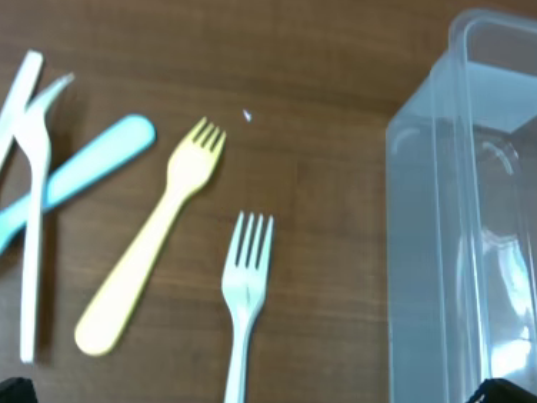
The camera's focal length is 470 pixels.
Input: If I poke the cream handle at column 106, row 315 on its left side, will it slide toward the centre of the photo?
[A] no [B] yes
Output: B
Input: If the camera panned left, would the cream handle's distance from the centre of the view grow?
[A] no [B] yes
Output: A
